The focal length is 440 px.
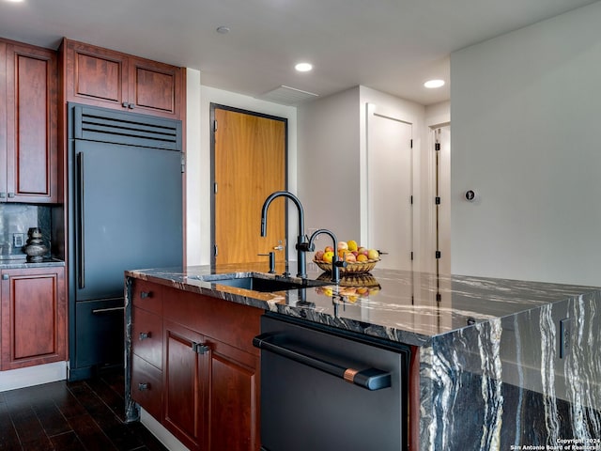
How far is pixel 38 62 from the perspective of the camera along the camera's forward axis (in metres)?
3.32

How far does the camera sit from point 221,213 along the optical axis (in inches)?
176

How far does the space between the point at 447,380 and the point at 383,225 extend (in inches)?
147

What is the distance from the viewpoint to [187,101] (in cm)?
386

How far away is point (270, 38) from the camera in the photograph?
10.7ft

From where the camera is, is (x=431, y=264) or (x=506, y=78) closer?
(x=506, y=78)

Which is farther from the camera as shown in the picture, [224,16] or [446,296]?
[224,16]

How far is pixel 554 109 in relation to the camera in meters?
2.93

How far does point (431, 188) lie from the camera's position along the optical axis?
4.98 meters

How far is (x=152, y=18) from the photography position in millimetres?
2930

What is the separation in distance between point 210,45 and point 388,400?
3.11 metres

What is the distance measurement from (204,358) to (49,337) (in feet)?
6.69

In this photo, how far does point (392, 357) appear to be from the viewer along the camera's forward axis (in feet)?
3.18

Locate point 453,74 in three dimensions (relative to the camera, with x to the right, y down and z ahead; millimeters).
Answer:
(1226, -1211, 3527)

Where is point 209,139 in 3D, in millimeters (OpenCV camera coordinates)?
(-901, -854, 4363)

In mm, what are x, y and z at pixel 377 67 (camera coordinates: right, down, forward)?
(670, -1386, 3846)

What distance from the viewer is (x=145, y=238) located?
3.54 meters

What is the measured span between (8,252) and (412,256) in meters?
3.86

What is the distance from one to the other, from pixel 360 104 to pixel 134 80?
6.85 ft

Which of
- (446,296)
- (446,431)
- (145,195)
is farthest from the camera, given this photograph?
(145,195)

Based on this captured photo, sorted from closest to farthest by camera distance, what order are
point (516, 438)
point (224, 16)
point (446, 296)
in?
point (516, 438) < point (446, 296) < point (224, 16)

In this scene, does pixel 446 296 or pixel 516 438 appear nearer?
pixel 516 438

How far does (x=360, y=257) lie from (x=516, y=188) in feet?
5.40
